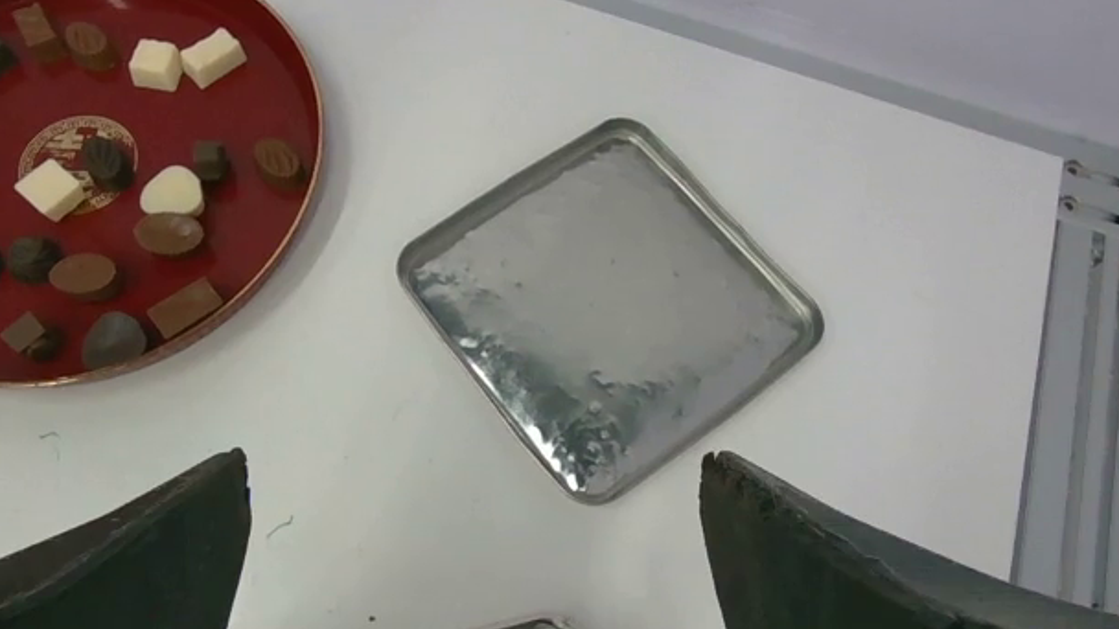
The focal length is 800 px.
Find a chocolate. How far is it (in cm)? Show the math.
Location: (194, 302)
Edges: (154, 326), (214, 290)
Apparent size = sqrt((214 - 154)^2 + (326 - 290)^2) = 70 px
Real size: about 3.7 cm
Distance = focal length * real size / apparent size = 800 * 3.7 / 70 = 42.3 cm
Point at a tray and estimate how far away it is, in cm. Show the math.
Location: (606, 300)
Edges: (516, 175), (711, 427)
Apparent size = sqrt((711 - 516)^2 + (427 - 175)^2) = 319 px
Real size: about 18.8 cm
Distance = focal length * real size / apparent size = 800 * 18.8 / 319 = 47.1 cm
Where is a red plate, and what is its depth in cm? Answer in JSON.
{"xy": [10, 122], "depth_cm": 48.4}
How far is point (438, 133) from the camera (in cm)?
49.6
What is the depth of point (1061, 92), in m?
0.506
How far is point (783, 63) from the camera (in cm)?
53.6
